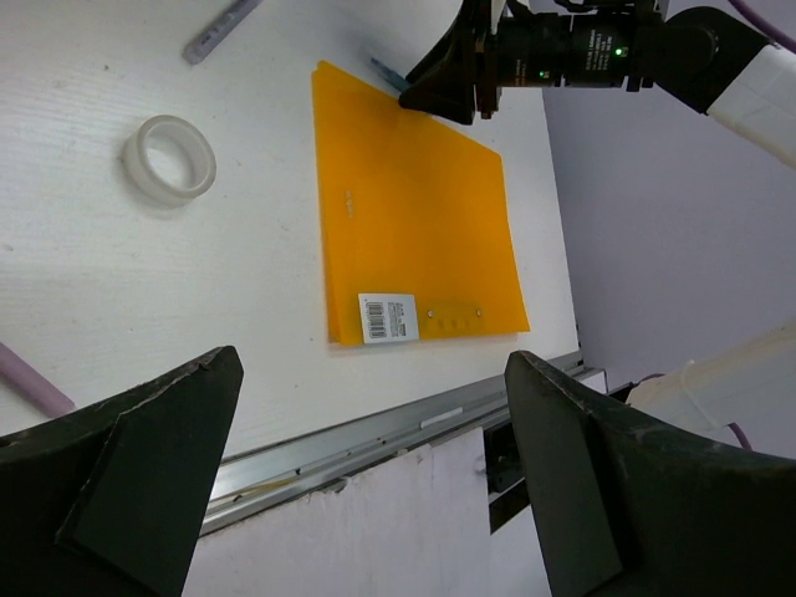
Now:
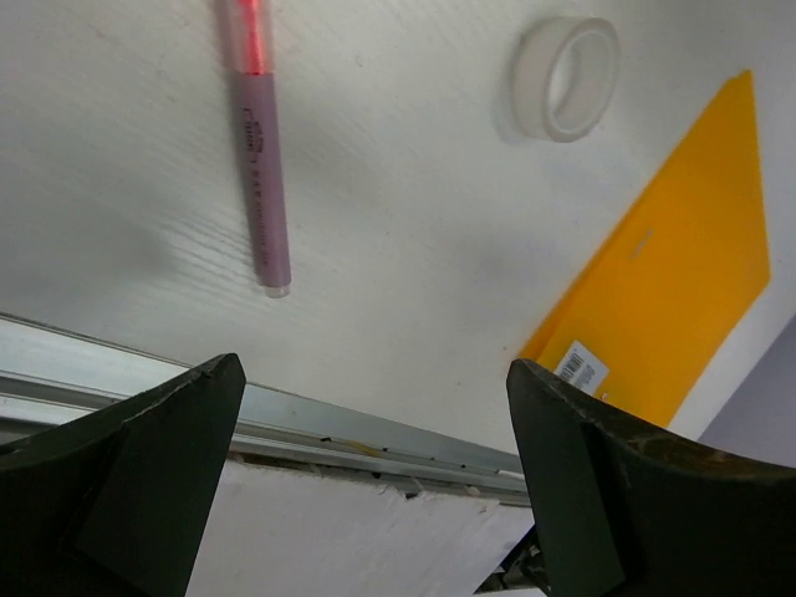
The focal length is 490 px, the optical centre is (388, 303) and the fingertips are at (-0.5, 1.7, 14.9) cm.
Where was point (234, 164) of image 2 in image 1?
out of view
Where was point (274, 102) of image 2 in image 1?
out of view
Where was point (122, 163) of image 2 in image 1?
out of view
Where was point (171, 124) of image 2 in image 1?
out of view
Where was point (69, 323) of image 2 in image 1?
out of view
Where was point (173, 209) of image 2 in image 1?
out of view
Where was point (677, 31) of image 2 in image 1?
[238, 79]
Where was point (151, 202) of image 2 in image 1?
out of view
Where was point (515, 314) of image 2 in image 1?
[295, 311]
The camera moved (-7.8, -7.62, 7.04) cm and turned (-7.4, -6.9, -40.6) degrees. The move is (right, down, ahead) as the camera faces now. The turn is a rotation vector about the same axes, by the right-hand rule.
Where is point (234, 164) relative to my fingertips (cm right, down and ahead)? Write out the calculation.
Same point in image 1: out of view, so can't triangulate
Depth by eye ≈ 16.7 cm
Right of the camera = (x - centre x) * depth / focal length = (234 - 388) * 16.7 / 490 = -5.2 cm
Down from the camera = (y - centre y) * depth / focal length = (164 - 303) * 16.7 / 490 = -4.7 cm
From the fingertips = (right, down, depth) - fingertips = (-5.2, -4.7, 16.7) - (-0.5, 1.7, 14.9) = (-4.7, -6.4, 1.8) cm
Between the fingers? no
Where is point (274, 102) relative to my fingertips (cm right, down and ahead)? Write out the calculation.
Same point in image 1: out of view, so can't triangulate
Depth by eye ≈ 16.0 cm
Right of the camera = (x - centre x) * depth / focal length = (274 - 388) * 16.0 / 490 = -3.7 cm
Down from the camera = (y - centre y) * depth / focal length = (102 - 303) * 16.0 / 490 = -6.6 cm
From the fingertips = (right, down, depth) - fingertips = (-3.7, -6.6, 16.0) - (-0.5, 1.7, 14.9) = (-3.2, -8.3, 1.1) cm
Between the fingers? no
